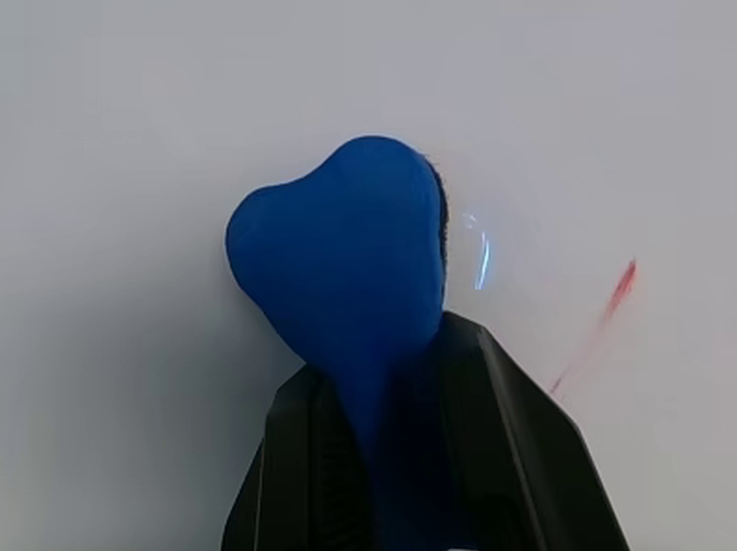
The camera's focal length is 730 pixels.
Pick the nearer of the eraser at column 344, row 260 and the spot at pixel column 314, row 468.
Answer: spot at pixel column 314, row 468
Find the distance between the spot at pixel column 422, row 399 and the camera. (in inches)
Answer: 4.6
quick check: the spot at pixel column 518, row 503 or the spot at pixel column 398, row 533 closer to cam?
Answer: spot at pixel column 518, row 503
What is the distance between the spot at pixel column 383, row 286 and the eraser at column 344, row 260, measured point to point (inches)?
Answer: 0.3
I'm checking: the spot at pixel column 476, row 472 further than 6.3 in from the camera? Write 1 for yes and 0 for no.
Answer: 0
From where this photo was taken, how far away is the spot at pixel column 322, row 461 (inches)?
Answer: 3.8
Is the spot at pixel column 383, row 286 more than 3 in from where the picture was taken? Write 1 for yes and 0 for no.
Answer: 1
